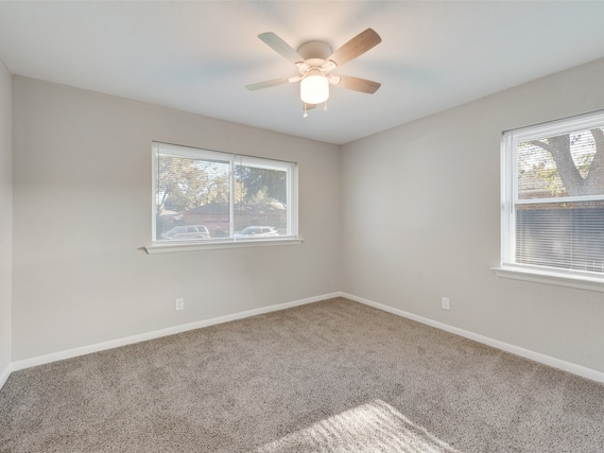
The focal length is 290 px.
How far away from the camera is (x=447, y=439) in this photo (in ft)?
5.20

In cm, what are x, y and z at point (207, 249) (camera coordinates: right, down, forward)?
(-106, 26, 323)

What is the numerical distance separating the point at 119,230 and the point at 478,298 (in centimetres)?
352

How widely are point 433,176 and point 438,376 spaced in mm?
2004

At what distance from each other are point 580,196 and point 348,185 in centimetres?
253

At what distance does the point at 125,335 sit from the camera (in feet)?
9.08

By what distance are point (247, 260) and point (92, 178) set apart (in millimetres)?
1755

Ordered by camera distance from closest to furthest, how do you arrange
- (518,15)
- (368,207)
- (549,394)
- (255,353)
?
(518,15), (549,394), (255,353), (368,207)

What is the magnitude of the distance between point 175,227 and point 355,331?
222cm

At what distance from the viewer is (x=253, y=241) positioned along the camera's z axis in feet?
11.7

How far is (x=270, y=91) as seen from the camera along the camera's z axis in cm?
262

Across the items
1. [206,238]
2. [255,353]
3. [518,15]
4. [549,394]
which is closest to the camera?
[518,15]

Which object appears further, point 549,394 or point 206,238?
point 206,238

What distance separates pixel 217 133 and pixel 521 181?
3090mm

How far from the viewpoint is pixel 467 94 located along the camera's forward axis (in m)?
2.70

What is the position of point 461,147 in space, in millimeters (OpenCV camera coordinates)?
(1624, -801, 2952)

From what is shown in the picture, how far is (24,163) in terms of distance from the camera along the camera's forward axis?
2.33m

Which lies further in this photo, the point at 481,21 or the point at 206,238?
the point at 206,238

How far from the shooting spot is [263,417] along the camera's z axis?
1.77 m

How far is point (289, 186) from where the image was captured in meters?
3.98

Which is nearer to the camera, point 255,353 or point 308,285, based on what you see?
point 255,353

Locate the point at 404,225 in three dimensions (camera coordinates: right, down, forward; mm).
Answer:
(1254, -12, 3522)

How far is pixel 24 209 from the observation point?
2.34 meters
